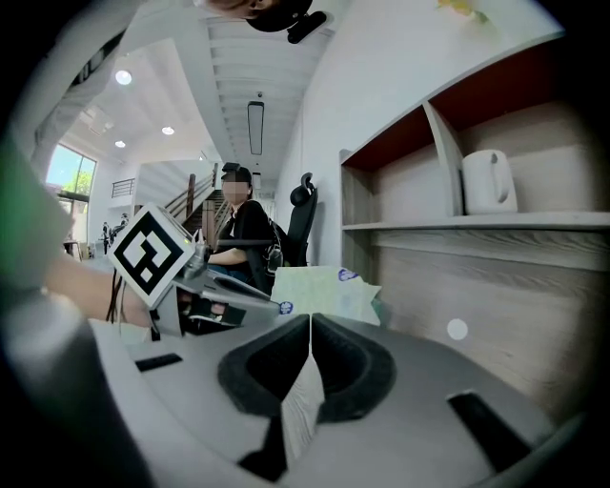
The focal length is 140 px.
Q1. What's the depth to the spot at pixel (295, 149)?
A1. approximately 170.7 centimeters

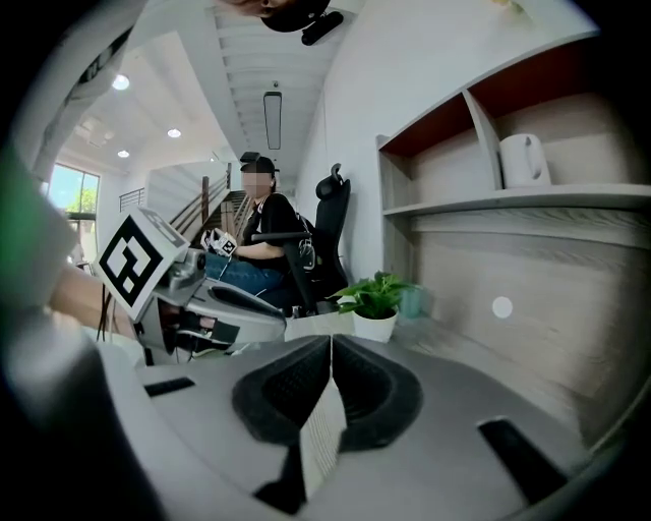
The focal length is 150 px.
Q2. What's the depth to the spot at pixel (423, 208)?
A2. approximately 30.6 centimeters

